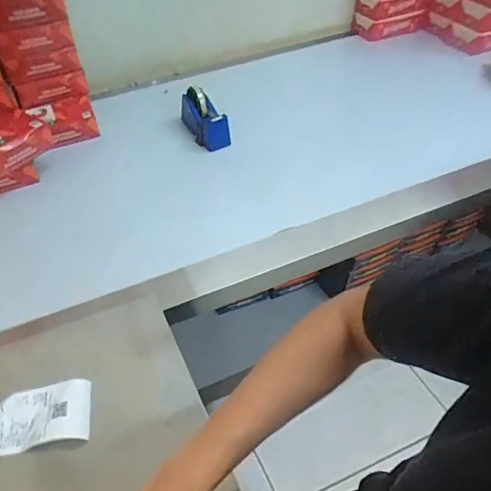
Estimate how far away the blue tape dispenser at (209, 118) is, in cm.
106.5
